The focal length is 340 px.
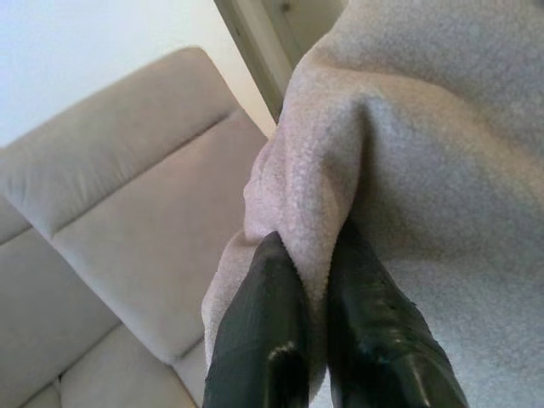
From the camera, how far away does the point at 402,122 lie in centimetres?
7.0

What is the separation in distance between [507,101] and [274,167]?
56mm

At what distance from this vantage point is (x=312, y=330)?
6.7cm

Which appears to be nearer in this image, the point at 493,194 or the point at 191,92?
the point at 493,194

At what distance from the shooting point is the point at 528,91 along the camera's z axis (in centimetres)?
7.7

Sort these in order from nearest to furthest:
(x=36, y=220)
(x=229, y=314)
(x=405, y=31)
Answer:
(x=229, y=314) → (x=405, y=31) → (x=36, y=220)

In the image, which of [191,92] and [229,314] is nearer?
[229,314]

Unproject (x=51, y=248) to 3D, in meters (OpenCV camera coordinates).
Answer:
(-0.595, 0.114, 0.921)

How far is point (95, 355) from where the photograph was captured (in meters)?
0.94

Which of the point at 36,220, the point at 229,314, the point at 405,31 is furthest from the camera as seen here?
the point at 36,220

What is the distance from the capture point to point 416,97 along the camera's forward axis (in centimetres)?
7.3

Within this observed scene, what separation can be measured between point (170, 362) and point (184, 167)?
0.45m

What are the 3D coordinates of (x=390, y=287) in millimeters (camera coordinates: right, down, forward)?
(22, 15, 62)

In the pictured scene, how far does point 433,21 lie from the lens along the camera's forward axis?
8.1 centimetres

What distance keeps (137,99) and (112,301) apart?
0.46 metres

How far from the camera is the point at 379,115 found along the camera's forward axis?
0.231ft

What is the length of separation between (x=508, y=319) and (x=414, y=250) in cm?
2.7

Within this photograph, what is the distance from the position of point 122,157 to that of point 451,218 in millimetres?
795

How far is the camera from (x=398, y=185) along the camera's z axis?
0.08 m

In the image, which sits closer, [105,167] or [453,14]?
[453,14]

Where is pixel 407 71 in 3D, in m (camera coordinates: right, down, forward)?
(0.034, -0.033, 0.083)

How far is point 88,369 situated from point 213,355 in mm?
1045

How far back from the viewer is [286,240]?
0.07 m
